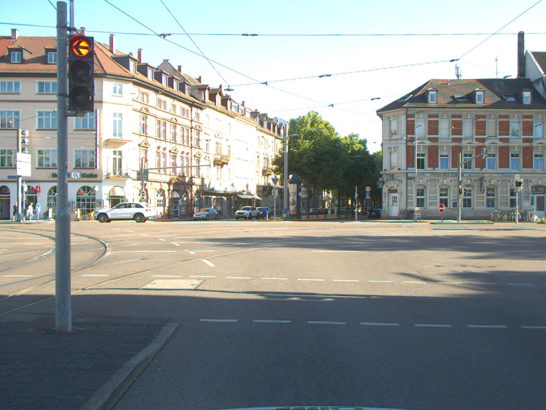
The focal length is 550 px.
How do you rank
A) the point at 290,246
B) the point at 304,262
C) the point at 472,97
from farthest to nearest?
the point at 472,97, the point at 290,246, the point at 304,262

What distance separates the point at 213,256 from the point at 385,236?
35.1 feet

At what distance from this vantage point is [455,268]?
41.9 feet

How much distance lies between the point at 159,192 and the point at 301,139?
717 inches

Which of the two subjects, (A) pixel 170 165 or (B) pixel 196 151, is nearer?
(A) pixel 170 165

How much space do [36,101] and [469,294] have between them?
57.2 metres

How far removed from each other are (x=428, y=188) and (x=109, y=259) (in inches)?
1885

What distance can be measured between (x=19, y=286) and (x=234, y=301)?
13.1 ft

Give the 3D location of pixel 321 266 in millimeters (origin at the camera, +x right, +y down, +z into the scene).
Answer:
(1141, 1364, 12821)

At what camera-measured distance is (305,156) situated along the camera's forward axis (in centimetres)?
6604

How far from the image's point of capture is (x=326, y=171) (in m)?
68.6

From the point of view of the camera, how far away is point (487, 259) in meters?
14.8

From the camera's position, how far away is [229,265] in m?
12.8

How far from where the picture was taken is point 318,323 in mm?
6883

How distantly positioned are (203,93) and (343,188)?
2357cm

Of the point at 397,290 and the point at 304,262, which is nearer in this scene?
the point at 397,290

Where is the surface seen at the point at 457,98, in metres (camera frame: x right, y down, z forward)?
(19.76, -10.90, 58.39)

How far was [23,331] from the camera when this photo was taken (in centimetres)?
623

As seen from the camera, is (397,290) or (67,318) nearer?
(67,318)

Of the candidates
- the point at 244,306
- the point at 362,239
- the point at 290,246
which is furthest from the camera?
the point at 362,239

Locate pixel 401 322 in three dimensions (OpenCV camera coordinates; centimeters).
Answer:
(167, 145, 712)

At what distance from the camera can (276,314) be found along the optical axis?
293 inches

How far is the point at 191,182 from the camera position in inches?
2894
